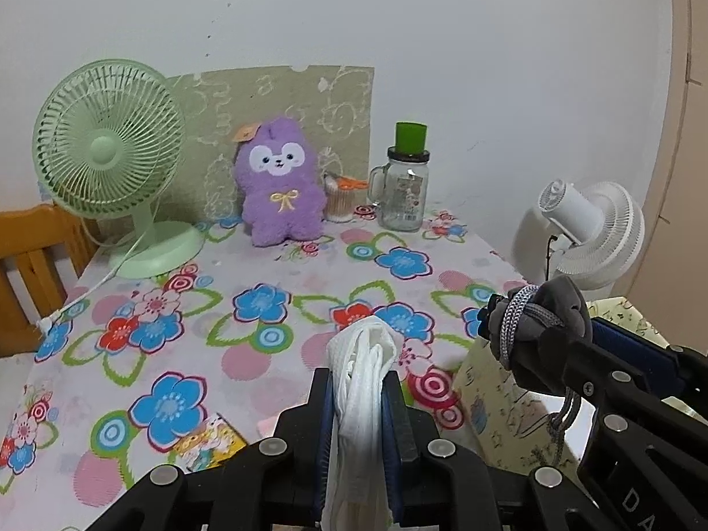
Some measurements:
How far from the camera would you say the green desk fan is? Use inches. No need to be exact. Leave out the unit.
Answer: 12
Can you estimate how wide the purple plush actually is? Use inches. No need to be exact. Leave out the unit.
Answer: 5
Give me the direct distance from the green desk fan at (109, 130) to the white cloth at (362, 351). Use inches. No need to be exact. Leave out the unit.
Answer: 16
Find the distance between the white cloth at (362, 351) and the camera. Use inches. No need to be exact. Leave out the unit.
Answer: 4
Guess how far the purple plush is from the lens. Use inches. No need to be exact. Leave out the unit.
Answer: 21
